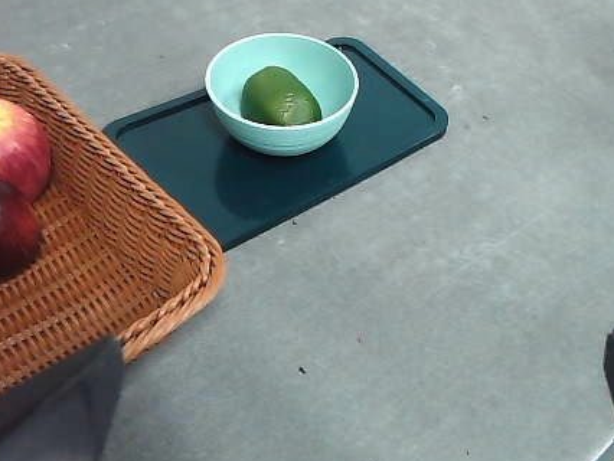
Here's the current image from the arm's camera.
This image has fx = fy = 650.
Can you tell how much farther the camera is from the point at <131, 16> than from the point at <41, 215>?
0.182 meters
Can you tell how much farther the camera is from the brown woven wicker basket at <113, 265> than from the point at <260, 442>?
0.065 meters
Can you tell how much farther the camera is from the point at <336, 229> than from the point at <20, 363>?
0.084 meters
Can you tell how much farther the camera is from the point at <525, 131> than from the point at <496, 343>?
0.137 meters
